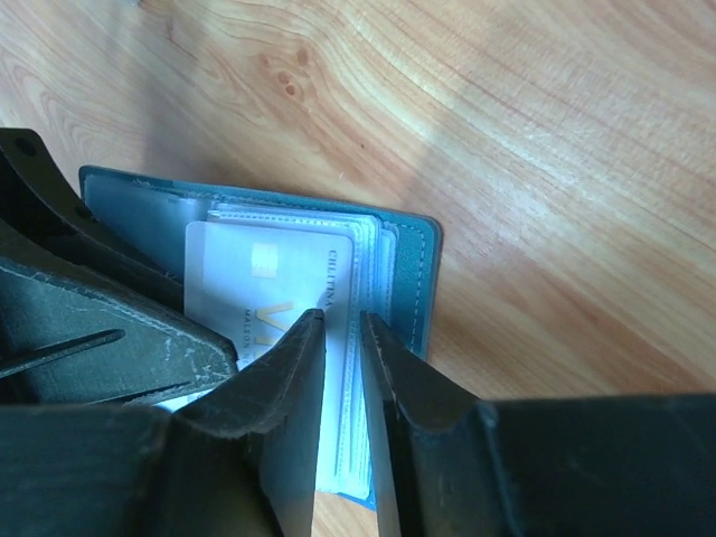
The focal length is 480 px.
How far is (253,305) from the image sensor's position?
15.5cm

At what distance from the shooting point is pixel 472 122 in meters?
0.12

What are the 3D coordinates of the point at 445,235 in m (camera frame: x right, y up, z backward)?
(0.024, 0.009, -0.134)

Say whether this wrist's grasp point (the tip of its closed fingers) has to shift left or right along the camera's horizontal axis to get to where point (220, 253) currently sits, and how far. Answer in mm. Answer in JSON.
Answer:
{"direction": "left", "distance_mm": 36}

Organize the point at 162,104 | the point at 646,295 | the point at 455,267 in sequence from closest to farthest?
the point at 646,295 < the point at 455,267 < the point at 162,104

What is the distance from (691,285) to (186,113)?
0.18 metres

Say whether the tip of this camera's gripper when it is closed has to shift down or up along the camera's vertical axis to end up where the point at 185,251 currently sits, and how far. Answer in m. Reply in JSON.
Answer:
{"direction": "up", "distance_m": 0.023}

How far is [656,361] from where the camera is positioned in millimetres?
107

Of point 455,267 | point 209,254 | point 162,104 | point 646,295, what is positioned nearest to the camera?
point 646,295

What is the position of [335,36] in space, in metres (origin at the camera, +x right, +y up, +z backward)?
(-0.007, 0.070, -0.144)

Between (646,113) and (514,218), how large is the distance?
0.117ft

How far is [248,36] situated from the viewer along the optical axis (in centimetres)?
16.7

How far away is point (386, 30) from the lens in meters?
0.13

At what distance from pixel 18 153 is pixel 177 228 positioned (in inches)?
2.38

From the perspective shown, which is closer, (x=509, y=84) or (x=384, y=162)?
(x=509, y=84)

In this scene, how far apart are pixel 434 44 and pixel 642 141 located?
0.186ft

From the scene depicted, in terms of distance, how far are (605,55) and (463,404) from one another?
80mm

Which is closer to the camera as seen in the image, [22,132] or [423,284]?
[423,284]

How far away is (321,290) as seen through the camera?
15.0cm

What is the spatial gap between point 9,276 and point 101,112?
136 millimetres

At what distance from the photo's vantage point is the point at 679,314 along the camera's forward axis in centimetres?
10.3

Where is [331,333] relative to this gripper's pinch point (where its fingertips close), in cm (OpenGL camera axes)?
(0.0, -0.3, -0.2)

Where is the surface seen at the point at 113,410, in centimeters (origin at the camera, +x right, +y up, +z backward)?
(-1.8, -1.0, -3.4)

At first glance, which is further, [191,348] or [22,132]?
[22,132]

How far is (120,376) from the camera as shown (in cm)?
14.4

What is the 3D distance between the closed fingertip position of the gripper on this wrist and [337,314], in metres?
0.003

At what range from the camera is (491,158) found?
122mm
